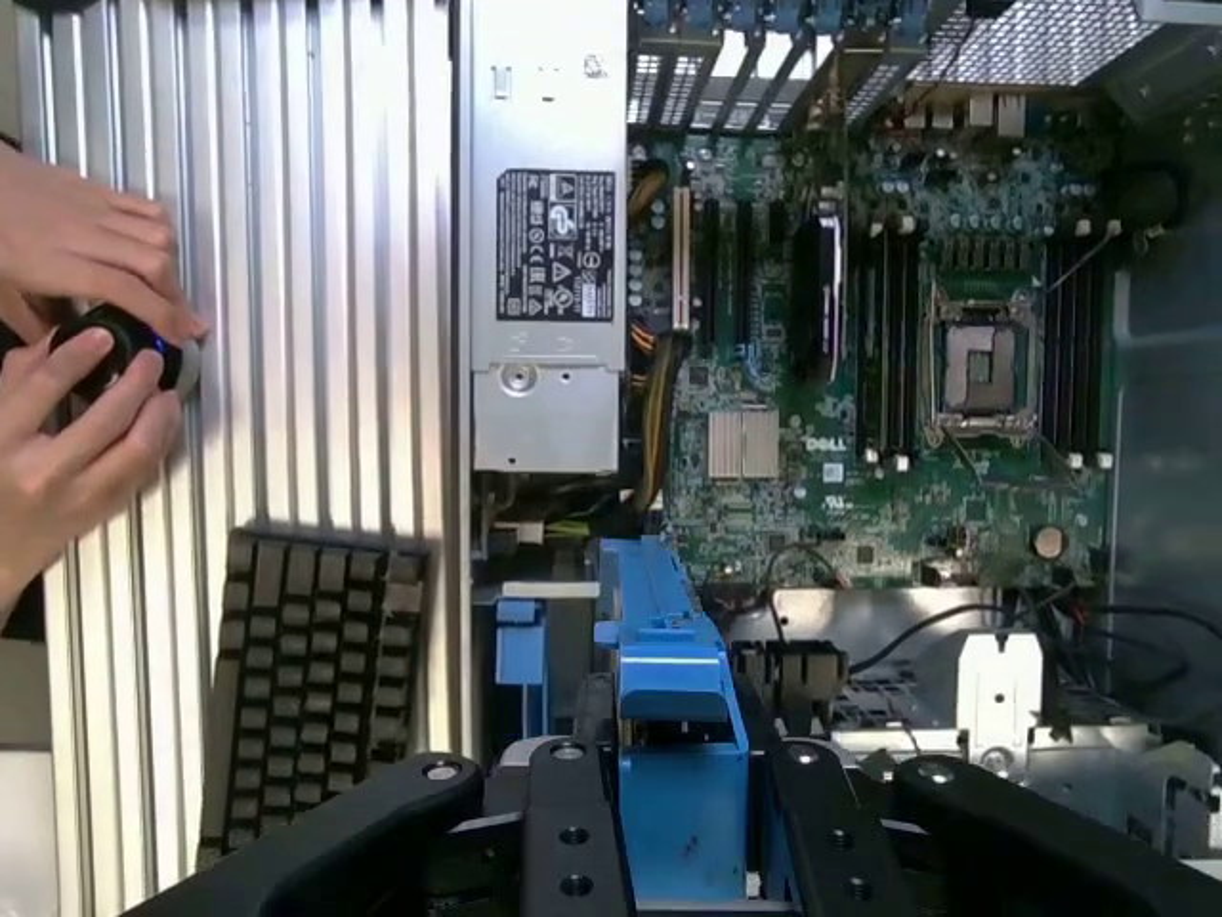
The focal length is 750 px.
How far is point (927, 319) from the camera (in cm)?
47.9
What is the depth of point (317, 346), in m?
0.488
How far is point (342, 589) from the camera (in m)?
0.460
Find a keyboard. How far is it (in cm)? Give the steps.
Position in the image: (316, 688)
Edges: (214, 689), (411, 712)
Span in pixels = √((411 - 214)² + (712 - 689)²) = 198 px
Physical span ≈ 12.1 cm
Depth = focal length · physical span / span in pixels = 750 · 12.1 / 198 = 45.8 cm
